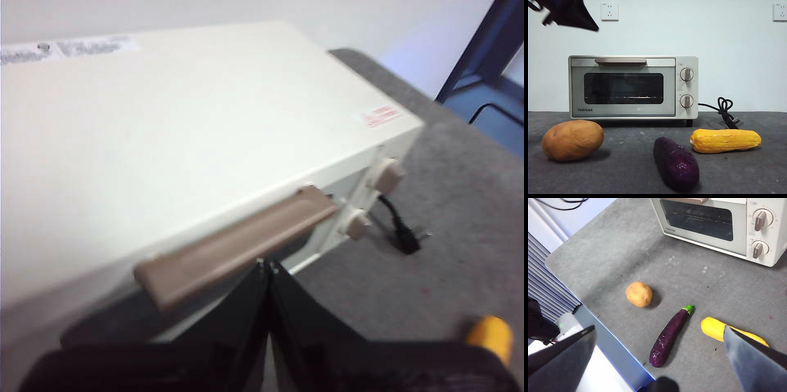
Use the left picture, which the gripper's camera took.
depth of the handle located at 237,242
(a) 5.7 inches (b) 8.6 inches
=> b
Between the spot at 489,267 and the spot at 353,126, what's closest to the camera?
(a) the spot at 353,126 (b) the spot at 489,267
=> a
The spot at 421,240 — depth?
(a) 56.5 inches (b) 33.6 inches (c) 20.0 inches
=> c
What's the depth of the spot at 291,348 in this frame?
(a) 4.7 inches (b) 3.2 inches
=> b
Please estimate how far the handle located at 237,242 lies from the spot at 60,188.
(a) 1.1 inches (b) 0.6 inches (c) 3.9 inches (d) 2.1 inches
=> c
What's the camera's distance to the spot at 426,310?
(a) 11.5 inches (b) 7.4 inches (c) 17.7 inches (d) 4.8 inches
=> c
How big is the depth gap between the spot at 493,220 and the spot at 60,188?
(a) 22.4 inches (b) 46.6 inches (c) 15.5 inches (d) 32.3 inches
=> c
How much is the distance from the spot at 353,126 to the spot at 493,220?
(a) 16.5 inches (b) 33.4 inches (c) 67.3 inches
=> a
